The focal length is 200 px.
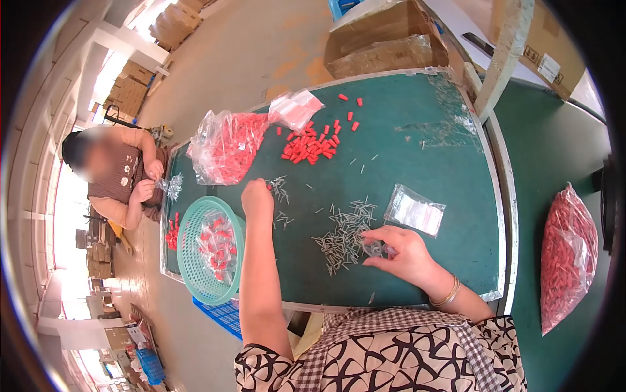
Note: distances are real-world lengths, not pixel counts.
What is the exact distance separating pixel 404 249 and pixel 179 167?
87.1 cm

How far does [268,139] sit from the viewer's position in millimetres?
534

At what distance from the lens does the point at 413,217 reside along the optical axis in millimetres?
354

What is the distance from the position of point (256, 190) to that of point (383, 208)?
0.871 ft

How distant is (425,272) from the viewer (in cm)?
26.4

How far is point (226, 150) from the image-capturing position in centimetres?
53.5

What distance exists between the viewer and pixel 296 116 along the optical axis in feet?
1.559

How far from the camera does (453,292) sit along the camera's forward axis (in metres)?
0.254

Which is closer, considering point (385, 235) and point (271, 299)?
point (385, 235)

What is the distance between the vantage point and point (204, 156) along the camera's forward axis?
531mm

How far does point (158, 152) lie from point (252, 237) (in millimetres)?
884

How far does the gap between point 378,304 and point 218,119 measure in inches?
25.63

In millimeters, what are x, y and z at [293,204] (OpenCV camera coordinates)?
(-43, -1, 470)

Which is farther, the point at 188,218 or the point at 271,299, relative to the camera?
the point at 188,218

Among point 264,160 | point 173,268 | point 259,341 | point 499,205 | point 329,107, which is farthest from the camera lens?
point 173,268

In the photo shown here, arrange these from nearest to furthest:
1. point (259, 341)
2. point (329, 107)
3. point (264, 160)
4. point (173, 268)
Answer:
point (259, 341) → point (329, 107) → point (264, 160) → point (173, 268)

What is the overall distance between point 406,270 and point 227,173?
518 millimetres

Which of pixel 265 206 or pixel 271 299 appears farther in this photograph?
pixel 265 206

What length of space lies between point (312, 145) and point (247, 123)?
0.224 metres

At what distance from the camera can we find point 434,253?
1.119ft

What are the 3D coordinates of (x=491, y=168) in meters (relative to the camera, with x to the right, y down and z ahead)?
(0.393, -0.079, 0.302)

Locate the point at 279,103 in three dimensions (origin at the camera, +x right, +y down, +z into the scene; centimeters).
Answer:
(-9.3, -28.3, 50.7)

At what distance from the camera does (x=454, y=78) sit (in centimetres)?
35.6
